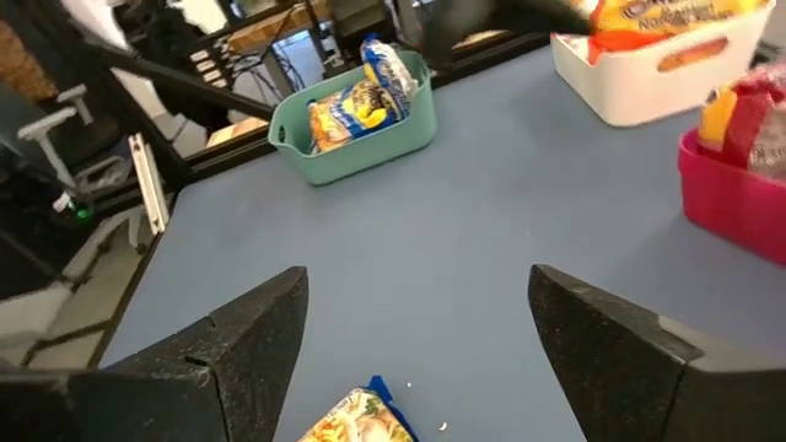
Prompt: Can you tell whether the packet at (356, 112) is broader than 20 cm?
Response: nope

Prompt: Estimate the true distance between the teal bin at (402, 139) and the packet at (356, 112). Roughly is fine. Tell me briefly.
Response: Just about 6 cm.

